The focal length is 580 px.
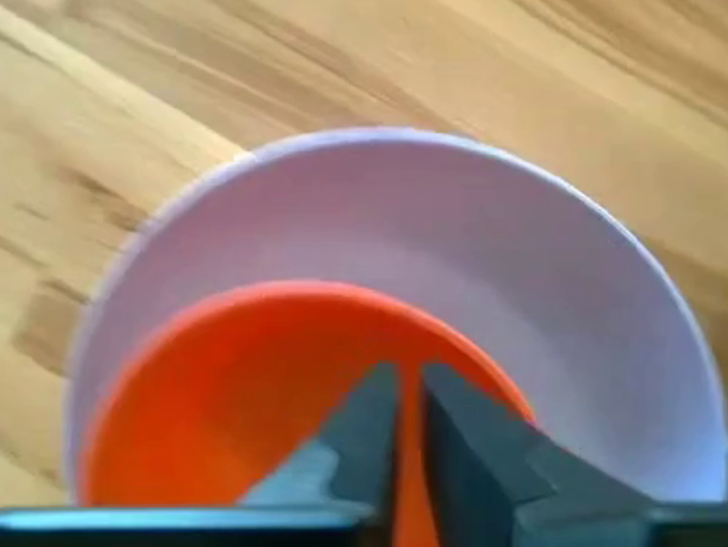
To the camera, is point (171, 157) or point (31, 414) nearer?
point (171, 157)

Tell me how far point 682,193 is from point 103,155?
0.786ft

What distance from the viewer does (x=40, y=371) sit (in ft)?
0.88

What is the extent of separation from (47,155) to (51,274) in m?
0.05

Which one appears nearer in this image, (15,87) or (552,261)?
(552,261)

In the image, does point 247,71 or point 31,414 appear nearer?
point 247,71

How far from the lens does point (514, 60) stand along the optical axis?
0.757ft

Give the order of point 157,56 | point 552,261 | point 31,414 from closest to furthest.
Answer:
point 552,261
point 157,56
point 31,414

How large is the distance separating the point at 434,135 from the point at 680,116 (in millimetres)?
98

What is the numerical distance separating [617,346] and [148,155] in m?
0.20

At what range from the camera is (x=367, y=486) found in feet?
0.20

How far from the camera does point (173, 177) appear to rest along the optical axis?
0.822ft

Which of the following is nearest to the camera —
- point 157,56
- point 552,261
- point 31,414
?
point 552,261

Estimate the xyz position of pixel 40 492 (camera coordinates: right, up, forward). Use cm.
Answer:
(-15.6, -10.5, 27.6)

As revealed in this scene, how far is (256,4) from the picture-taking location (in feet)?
0.78

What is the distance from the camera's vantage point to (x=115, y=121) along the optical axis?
25.1cm

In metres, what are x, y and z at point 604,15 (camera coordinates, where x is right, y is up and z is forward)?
(0.092, 0.098, 0.225)

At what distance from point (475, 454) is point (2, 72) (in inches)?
10.79

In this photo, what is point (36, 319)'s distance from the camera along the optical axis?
0.27 metres

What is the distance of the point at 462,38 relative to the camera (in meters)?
0.23

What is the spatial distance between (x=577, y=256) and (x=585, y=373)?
47 mm

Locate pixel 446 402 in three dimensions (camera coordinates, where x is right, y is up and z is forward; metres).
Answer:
(0.012, -0.019, 0.087)

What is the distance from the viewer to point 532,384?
0.23 m
